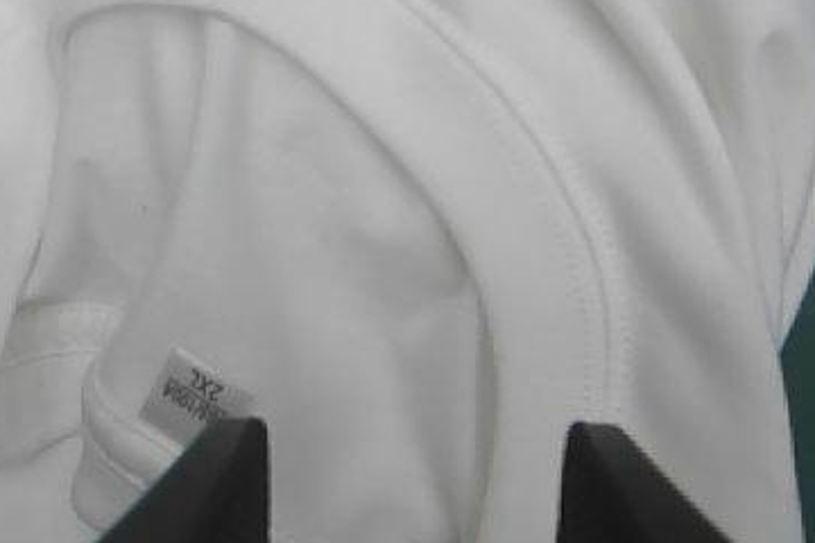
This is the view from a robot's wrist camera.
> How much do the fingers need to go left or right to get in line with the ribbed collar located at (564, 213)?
0.9 inches right
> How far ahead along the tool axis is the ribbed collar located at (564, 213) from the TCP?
about 2.4 inches
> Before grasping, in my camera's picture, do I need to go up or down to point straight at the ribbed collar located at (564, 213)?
up
